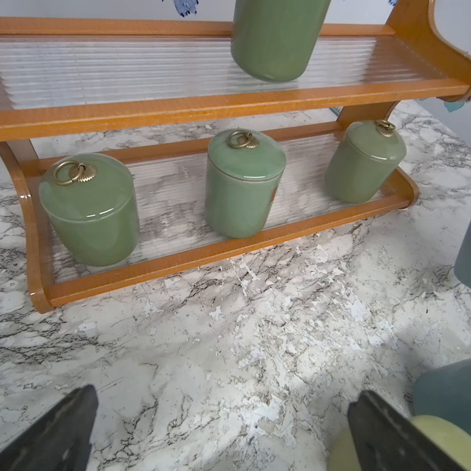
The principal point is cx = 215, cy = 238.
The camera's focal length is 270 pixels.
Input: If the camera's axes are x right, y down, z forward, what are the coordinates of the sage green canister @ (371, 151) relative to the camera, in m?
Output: [0.176, -0.102, 0.316]
